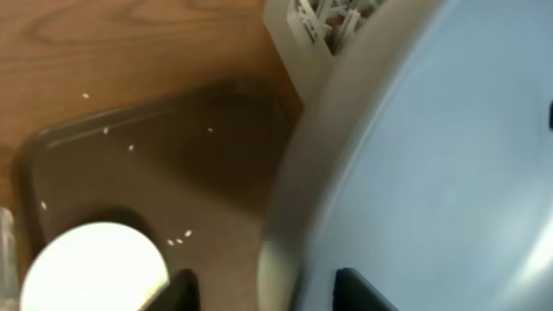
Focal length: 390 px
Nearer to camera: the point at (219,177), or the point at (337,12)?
point at (219,177)

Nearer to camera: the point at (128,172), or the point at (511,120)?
point at (511,120)

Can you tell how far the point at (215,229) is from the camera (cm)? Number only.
40.7

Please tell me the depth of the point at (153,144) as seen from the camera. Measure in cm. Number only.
43.2

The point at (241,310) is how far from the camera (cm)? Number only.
38.2

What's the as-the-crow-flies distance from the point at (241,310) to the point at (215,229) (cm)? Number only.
8.5

